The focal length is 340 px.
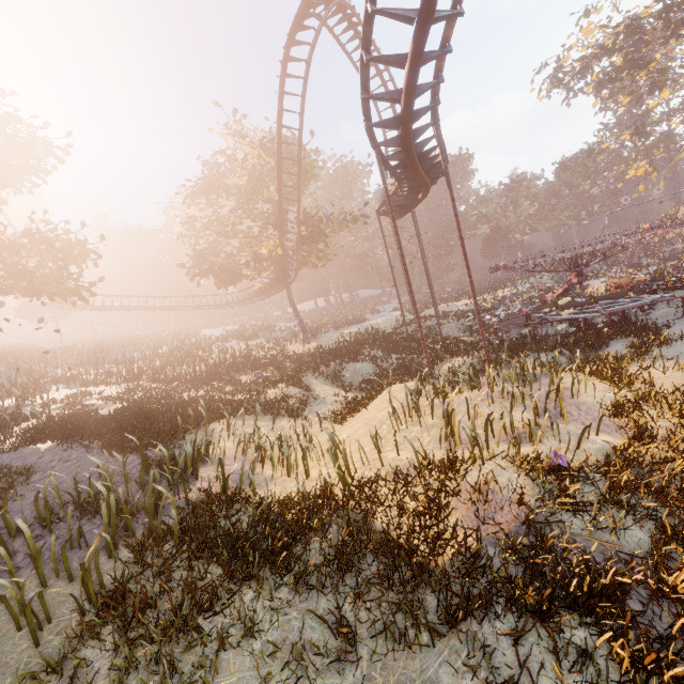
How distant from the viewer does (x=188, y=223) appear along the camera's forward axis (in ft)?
98.9

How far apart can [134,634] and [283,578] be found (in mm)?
2128

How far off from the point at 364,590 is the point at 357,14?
3126cm

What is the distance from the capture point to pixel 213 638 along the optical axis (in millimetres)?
4441

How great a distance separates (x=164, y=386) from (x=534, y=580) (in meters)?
21.5

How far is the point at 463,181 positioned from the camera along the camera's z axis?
72.5 metres

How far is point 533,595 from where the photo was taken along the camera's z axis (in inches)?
174

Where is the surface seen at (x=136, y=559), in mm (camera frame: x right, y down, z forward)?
(-3511, 3711, 5836)

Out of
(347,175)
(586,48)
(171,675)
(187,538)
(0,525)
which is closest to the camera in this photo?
(171,675)

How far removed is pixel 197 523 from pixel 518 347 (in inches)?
669

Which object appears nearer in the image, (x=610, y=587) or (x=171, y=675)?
(x=171, y=675)

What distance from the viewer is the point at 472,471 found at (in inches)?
272

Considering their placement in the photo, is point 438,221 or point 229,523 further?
point 438,221

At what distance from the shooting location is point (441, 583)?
5.00 m

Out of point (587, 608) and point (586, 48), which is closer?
point (587, 608)

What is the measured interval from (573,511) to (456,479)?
193 cm

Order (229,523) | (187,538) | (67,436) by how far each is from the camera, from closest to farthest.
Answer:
(187,538) < (229,523) < (67,436)

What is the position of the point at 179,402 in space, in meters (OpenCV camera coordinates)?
(-7.96, 2.95, 16.70)

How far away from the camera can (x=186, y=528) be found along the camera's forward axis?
666 cm

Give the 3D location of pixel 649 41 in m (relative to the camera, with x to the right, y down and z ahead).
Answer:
(28.34, -27.75, 31.55)

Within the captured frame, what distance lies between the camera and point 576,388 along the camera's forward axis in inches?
446

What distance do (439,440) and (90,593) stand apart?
23.5 feet

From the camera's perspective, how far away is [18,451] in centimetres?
1275
